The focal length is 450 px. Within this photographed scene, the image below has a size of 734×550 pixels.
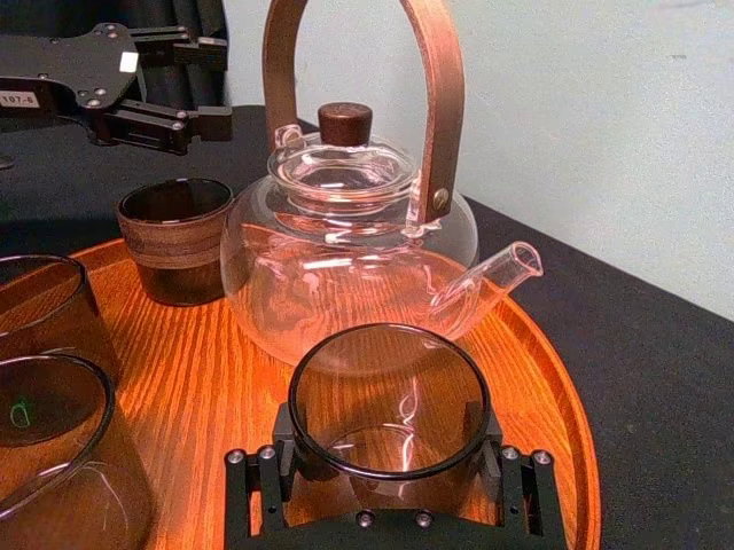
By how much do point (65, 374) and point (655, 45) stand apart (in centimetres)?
37.3

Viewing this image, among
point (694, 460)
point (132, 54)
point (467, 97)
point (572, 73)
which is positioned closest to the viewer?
point (694, 460)

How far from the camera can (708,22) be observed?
264mm

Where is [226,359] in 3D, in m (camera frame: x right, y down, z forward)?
(-0.079, 0.043, 0.250)

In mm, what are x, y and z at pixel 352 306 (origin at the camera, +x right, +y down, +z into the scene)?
(-8, 11, 210)

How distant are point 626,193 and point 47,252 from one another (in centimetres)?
45.0

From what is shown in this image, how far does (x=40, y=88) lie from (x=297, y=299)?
0.638 ft

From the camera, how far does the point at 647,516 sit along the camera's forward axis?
0.604 feet

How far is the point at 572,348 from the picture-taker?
10.60 inches

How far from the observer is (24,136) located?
624 mm

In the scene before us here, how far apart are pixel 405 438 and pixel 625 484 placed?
9.9cm

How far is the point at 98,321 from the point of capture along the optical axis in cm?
21.8

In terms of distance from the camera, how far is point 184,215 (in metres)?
0.318

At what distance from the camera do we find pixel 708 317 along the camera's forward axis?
29.6 cm

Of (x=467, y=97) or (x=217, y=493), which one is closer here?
(x=217, y=493)

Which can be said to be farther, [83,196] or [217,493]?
[83,196]

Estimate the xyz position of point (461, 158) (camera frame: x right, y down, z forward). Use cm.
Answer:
(9.3, -12.5, 45.8)

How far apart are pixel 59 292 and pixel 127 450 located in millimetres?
120

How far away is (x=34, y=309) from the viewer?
0.233m

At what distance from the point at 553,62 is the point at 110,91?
1.018ft

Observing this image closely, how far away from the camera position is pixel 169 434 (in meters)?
0.207

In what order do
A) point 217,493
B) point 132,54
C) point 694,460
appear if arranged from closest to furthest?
point 217,493 < point 694,460 < point 132,54

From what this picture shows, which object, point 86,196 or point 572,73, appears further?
point 86,196
